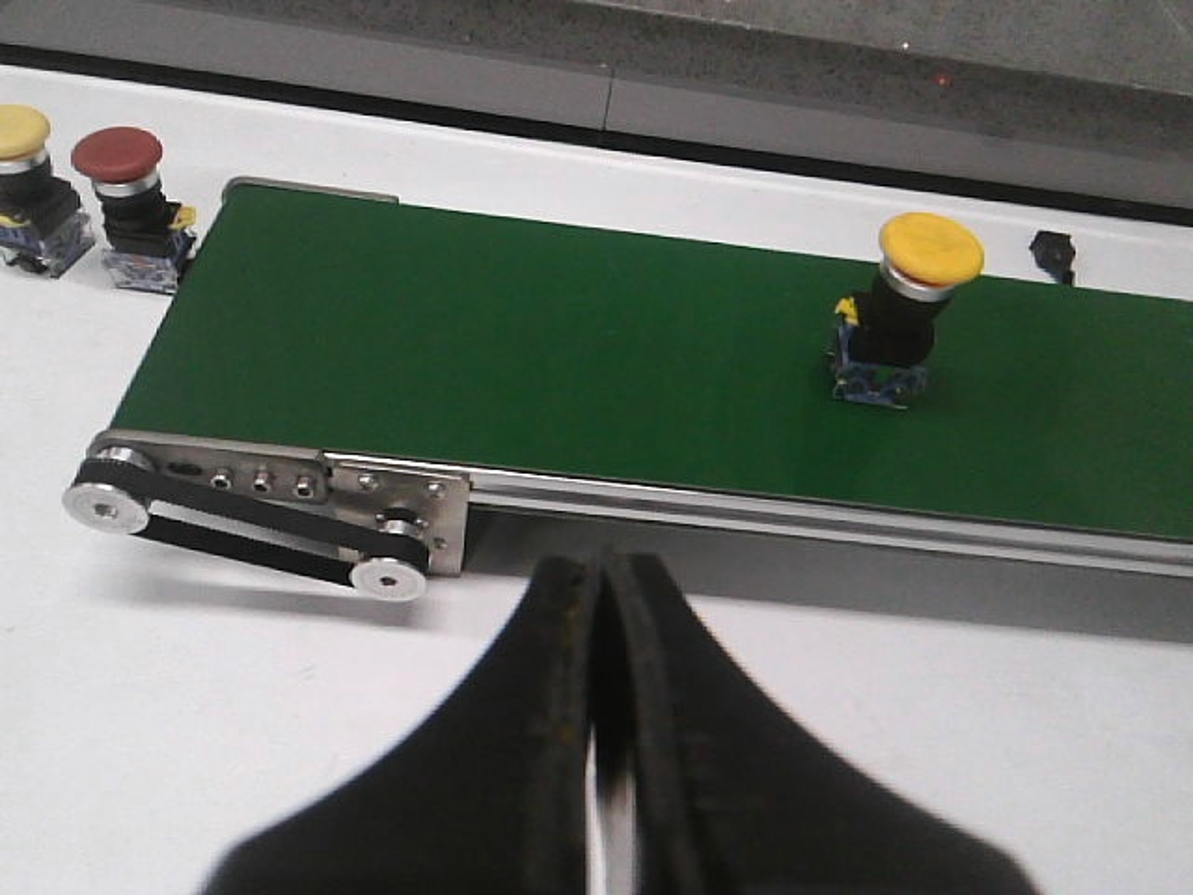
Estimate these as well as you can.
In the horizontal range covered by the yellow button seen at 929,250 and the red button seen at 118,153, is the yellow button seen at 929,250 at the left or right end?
right
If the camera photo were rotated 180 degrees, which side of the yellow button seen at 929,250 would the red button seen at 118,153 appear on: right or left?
right
